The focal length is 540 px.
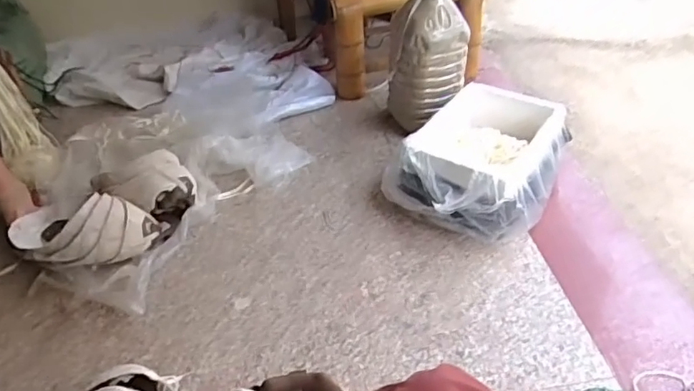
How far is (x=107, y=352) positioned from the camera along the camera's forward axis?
98.9cm

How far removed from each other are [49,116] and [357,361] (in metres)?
1.259

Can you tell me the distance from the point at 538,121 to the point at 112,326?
1.016 m

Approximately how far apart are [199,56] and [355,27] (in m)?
0.590

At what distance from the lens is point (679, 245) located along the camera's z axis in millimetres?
1186

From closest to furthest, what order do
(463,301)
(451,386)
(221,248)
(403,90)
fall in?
1. (451,386)
2. (463,301)
3. (221,248)
4. (403,90)

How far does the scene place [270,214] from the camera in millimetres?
1278

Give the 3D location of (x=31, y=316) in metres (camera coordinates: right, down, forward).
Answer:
(-0.612, 0.235, 1.048)

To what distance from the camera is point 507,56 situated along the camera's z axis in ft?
6.077

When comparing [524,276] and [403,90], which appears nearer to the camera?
[524,276]

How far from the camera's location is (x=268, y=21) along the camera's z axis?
6.973 feet

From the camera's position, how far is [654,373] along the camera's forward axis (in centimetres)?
93.4

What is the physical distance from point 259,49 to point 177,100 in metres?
0.409

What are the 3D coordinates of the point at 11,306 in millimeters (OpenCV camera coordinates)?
(-663, 218, 1068)

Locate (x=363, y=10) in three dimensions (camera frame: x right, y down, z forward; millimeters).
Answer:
(48, -528, 1544)

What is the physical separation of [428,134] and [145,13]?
1468 mm

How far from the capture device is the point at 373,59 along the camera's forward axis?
194.0 centimetres

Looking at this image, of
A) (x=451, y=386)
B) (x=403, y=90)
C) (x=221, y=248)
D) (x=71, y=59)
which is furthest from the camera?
(x=71, y=59)

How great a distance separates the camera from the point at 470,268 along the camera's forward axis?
1.113m

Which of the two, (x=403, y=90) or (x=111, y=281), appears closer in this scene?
(x=111, y=281)

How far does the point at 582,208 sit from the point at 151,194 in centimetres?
104.3

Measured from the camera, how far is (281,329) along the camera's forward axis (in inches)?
40.06
